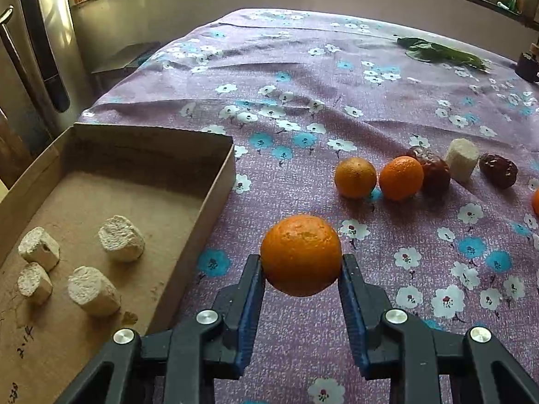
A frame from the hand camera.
If the robot turns its camera a little to the right, does the dark red date at x=433, y=167 move toward the middle of the view?
Answer:
Yes
If the robot must leave behind whichever item appears nearer the top of the photo, which of the dark red date at x=433, y=167 or the small dark bottle at x=528, y=63 does it take?
Answer:
The dark red date
Between the dark red date at x=433, y=167 and the image centre, which has the larger pixel x-coordinate, the centre or the object?
Answer:
The object
Suppose you tipped the photo onto its side so its top edge faced right. Which of the dark red date at x=433, y=167 or the large orange at x=301, y=255 would sit nearer the right edge?
Answer:
The dark red date
If the image is revealed gradually from the bottom up, which of the large orange at x=301, y=255 or the small dark bottle at x=528, y=63 appears last?
Answer:
The small dark bottle
Which side of the image centre has room free of the small dark bottle at x=528, y=63, right or left?
Answer:
Left
